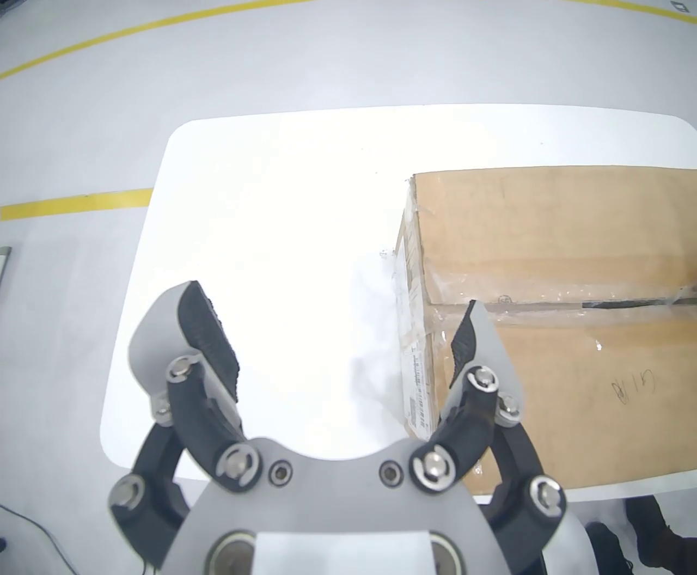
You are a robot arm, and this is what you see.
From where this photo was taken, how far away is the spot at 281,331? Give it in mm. 363 millimetres
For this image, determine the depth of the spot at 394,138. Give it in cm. 42.7 centimetres
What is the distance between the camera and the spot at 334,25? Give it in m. 1.383 metres
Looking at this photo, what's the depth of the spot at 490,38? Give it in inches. 50.8 inches
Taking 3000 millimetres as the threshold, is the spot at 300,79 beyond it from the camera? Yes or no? no
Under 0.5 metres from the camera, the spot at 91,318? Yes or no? no
